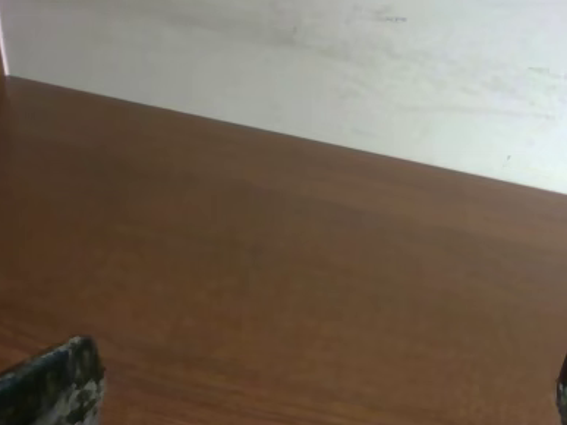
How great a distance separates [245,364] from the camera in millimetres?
315

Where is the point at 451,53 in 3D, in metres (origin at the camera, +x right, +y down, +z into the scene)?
(0.200, -0.189, 0.539)

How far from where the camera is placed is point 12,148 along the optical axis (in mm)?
532

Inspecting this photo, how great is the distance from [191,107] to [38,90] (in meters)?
0.208

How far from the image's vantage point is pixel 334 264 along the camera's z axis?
412mm

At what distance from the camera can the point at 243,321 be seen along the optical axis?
0.347m

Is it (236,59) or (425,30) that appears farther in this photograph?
(236,59)

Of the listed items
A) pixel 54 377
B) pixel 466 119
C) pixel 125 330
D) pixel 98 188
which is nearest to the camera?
pixel 54 377

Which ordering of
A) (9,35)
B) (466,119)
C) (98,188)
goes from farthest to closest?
(9,35)
(466,119)
(98,188)

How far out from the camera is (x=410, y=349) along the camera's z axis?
335 millimetres

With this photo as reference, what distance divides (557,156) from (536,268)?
0.206 metres

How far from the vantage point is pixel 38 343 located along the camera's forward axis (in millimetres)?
319

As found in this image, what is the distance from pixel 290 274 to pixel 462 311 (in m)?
0.142

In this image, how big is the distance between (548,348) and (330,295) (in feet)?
0.566

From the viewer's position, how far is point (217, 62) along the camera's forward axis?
62.7cm

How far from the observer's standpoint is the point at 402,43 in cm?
55.0

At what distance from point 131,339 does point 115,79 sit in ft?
1.513

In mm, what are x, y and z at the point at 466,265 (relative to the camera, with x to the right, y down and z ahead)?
(170, 50, 426)

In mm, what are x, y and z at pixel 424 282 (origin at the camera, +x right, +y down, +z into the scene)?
(122, 60, 402)

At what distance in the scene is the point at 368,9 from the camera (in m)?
0.543

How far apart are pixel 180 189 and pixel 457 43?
355 millimetres

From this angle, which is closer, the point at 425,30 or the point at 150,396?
the point at 150,396

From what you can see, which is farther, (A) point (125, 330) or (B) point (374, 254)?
(B) point (374, 254)
